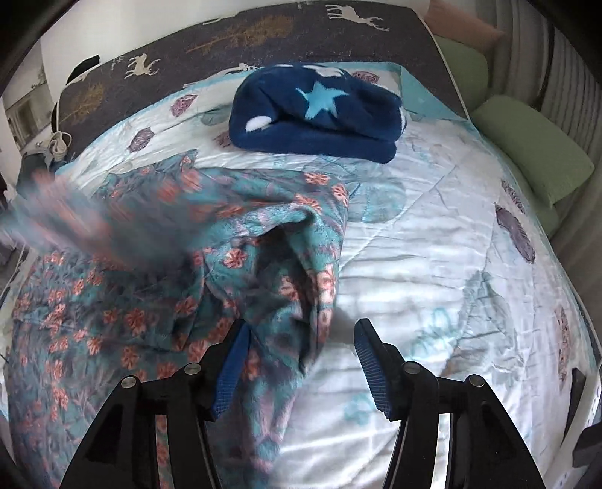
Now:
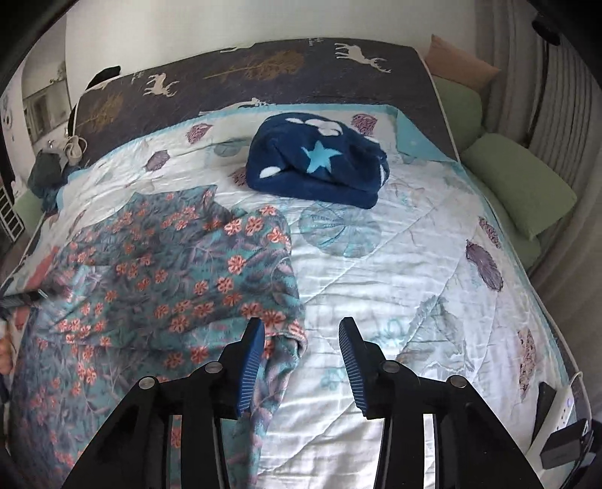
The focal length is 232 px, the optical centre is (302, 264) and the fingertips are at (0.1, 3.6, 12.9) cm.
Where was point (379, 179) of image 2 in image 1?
[399, 124]
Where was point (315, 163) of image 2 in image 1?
[316, 106]
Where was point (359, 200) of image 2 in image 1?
[373, 152]
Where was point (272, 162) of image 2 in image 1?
[260, 111]
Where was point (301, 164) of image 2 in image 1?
[297, 109]
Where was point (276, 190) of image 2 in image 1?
[268, 147]
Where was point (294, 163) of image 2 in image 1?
[288, 109]
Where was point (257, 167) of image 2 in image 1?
[242, 119]
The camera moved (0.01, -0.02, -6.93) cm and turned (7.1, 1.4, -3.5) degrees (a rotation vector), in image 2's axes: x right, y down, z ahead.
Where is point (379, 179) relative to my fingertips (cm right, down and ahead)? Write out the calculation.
In image 1: (399, 124)
Lens distortion: too large to triangulate
Estimated depth ~ 27.7 cm
Right of the camera ~ 10.2 cm
Down from the camera ~ -11.0 cm
From the fingertips = (right, down, depth) - fingertips = (10.2, -11.0, 27.7) - (0.1, 3.6, 12.9) = (10.1, -14.6, 14.8) cm
Would closing now pinch that exact spot? no
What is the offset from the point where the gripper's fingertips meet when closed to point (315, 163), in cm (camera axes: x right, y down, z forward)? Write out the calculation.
In image 1: (316, 106)
Lens distortion: too large to triangulate
Estimated depth ~ 28.0 cm
Right of the camera ~ 1.8 cm
Down from the camera ~ -13.1 cm
From the fingertips = (right, down, depth) - fingertips = (1.8, -13.1, 28.0) - (0.1, 3.6, 12.9) = (1.7, -16.7, 15.1) cm
Would closing now pinch that exact spot? no
